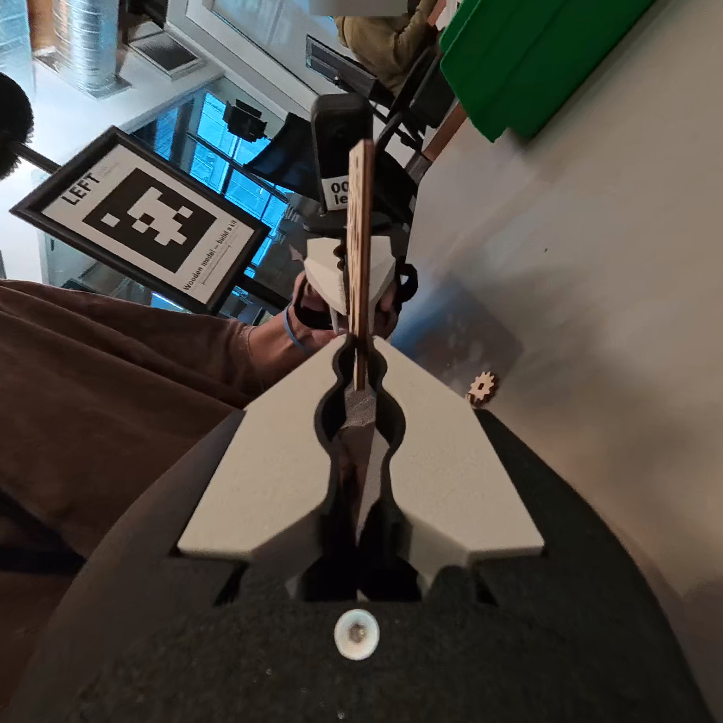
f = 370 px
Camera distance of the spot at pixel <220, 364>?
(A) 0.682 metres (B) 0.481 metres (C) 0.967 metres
(B) 0.481 metres

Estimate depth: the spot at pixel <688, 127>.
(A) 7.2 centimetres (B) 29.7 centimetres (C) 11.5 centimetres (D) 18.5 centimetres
(D) 18.5 centimetres

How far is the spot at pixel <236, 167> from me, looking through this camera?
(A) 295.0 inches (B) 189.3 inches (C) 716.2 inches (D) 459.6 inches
(B) 189.3 inches

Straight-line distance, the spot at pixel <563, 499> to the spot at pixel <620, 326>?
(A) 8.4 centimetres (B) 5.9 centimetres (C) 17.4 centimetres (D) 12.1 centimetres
(D) 12.1 centimetres

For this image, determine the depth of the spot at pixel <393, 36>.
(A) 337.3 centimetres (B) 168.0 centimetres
(B) 168.0 centimetres

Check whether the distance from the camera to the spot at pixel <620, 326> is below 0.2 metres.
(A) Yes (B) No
(A) Yes

